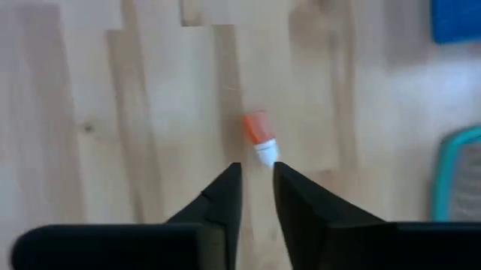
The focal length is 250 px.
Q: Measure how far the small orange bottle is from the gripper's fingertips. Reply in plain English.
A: Roughly 8.5 centimetres.
